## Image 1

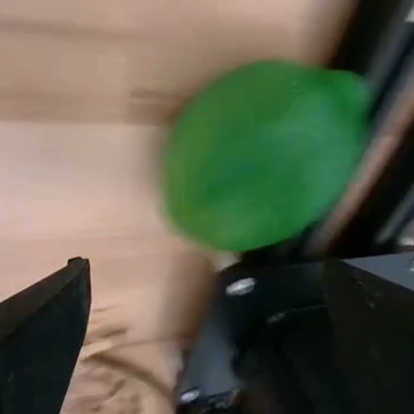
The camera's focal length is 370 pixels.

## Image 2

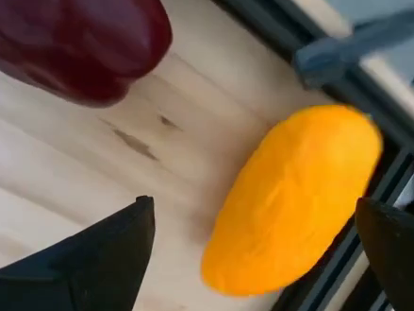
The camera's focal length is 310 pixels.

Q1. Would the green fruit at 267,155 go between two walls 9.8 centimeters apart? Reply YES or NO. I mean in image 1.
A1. YES

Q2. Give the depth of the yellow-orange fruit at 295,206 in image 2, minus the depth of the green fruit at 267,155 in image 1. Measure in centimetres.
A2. 3.9 centimeters

